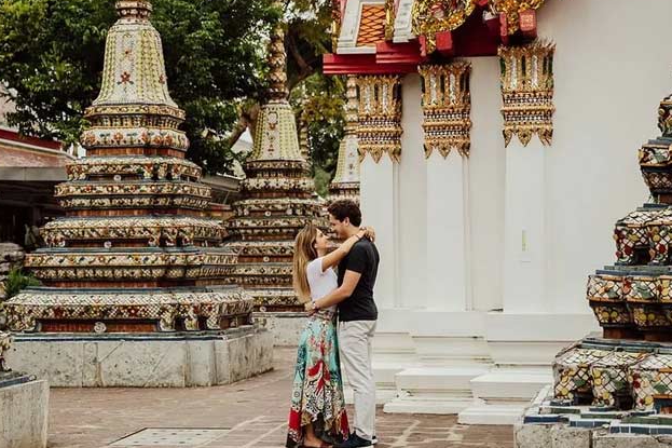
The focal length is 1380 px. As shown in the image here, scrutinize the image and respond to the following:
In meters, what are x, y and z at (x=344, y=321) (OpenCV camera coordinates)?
(0.06, 0.71, 10.15)

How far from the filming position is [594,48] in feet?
37.5

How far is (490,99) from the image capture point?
1243 centimetres

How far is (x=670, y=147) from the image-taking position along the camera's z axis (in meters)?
7.77

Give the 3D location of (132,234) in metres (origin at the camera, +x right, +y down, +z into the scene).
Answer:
(-2.31, 0.12, 15.66)

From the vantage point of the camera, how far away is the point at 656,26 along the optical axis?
11226mm

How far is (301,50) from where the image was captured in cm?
3572

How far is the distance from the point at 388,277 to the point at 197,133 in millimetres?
15705

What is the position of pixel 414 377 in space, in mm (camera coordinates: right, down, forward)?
(705, 1372, 12339)

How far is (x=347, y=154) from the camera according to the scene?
29527mm

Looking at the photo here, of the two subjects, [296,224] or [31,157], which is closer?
[296,224]

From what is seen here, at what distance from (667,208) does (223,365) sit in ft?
27.3

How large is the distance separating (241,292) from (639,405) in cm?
1003

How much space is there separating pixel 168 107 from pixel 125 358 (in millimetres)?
3268

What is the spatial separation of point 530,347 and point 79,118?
1792cm

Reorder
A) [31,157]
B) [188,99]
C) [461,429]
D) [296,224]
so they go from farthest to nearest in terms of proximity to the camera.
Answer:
1. [31,157]
2. [188,99]
3. [296,224]
4. [461,429]

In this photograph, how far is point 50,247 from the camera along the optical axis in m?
16.1

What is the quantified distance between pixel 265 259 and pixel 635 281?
15.8 metres

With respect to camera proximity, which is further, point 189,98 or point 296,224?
point 189,98

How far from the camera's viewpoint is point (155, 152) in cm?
1630

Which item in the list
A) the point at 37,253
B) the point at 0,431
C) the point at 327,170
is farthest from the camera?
the point at 327,170

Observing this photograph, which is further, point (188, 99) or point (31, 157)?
point (31, 157)

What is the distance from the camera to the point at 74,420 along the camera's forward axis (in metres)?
12.1
